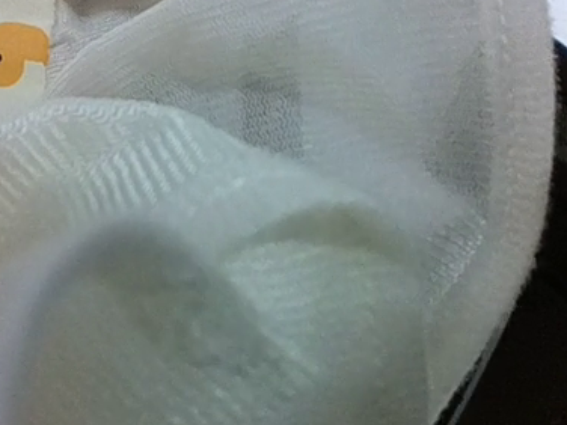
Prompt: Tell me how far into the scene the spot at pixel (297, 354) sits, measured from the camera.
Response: 61 mm

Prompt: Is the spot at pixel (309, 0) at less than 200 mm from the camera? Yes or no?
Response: Yes

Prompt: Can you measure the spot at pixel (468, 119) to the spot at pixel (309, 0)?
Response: 31 mm

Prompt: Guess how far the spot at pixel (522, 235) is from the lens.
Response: 63 mm

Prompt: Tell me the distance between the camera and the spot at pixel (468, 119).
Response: 65 mm

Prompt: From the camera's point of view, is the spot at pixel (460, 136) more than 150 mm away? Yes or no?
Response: No

